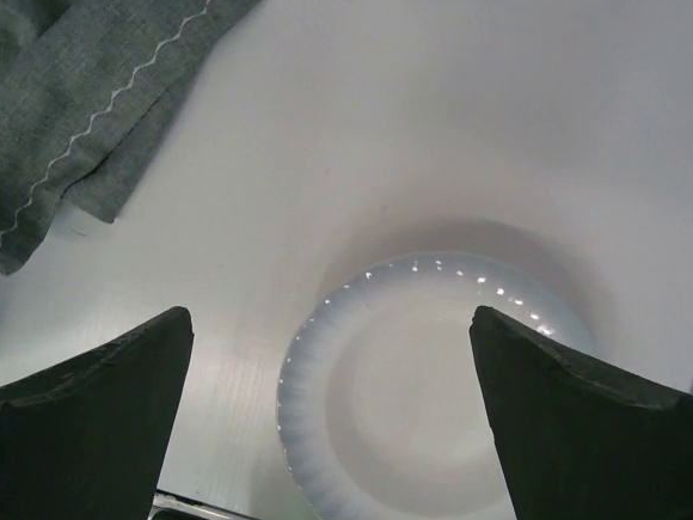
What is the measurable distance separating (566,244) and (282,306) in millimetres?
201

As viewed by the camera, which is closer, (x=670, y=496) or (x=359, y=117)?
(x=670, y=496)

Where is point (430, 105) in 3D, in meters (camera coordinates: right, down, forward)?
(0.056, -0.103, 0.314)

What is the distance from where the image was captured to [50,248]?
1.101 ft

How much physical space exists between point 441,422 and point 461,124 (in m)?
0.204

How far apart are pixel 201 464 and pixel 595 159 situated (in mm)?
355

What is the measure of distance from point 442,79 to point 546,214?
4.52 inches

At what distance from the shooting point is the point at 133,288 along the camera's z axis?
0.336m

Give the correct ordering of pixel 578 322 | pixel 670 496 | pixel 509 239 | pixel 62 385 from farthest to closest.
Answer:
pixel 509 239 > pixel 578 322 > pixel 62 385 > pixel 670 496

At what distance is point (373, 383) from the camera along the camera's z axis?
0.323 meters

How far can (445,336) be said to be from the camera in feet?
1.042

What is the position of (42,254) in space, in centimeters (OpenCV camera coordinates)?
(-22.4, -0.4, 33.6)

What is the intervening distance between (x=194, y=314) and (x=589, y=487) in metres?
0.296

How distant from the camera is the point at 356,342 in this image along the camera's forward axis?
312 mm

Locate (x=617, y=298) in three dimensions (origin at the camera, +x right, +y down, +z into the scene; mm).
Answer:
(185, 26, 321)

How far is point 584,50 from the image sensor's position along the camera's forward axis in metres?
0.307

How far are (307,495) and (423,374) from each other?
4.32 inches

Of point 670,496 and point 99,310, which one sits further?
point 99,310

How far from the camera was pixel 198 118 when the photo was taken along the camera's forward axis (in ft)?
1.056

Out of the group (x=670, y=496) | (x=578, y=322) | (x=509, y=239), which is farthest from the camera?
(x=509, y=239)

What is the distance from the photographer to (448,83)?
313 mm

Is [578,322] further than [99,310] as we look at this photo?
No

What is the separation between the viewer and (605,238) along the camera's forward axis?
0.318 meters
